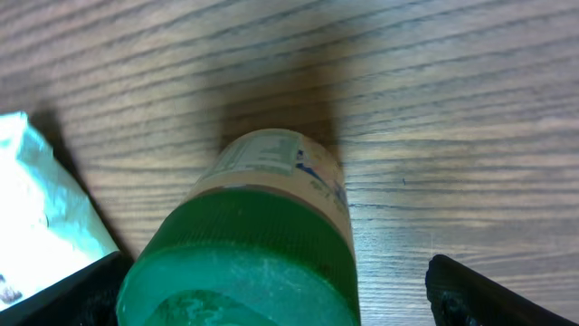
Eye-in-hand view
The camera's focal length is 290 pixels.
How far away does the green-lidded jar sit from the point where this was shot? Answer: 2.5 in or so.
What vertical offset, in the gripper frame, lies between the green-lidded jar and the gripper's approach axis? Answer: Jog 1.0 in up.
What lateral correction lines the TCP up with the green-lidded jar? Answer: I'd say 0.3 in to the left.
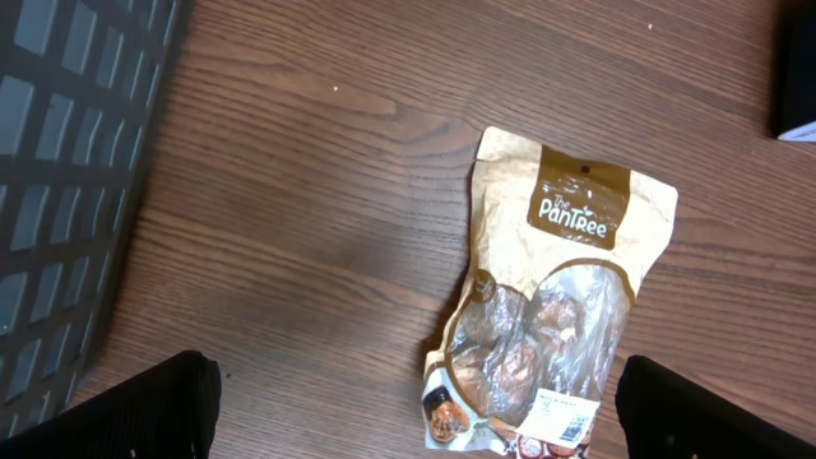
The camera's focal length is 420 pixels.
How far away does the snack bag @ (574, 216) sit from the point where this was shot? Answer: 11.4 in or so.
What vertical offset, in the gripper frame, lies between the grey lattice basket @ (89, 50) and the gripper's approach axis? Answer: Jog 2.5 in up.
What lateral correction lines the TCP up with the snack bag? Answer: I'd say 4.6 in to the right.
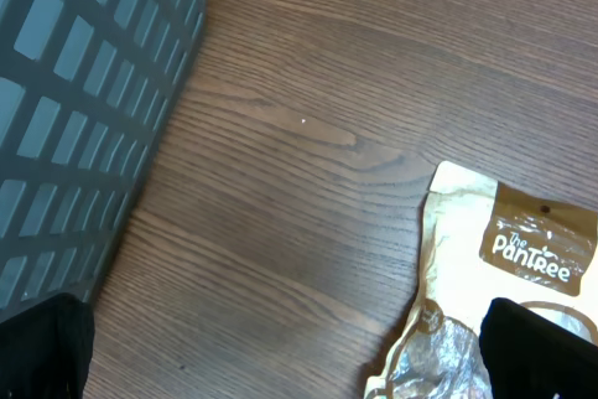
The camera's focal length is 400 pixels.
How far away does the grey lattice basket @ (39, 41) sit from the point where this was shot? Answer: 6.0 in or so.
What vertical offset, in the gripper frame, lies between the grey lattice basket and the gripper's approach axis? Answer: Jog 2.0 in up.
What lateral correction lines the TCP up with the grey lattice basket? Answer: I'd say 3.6 in to the left.
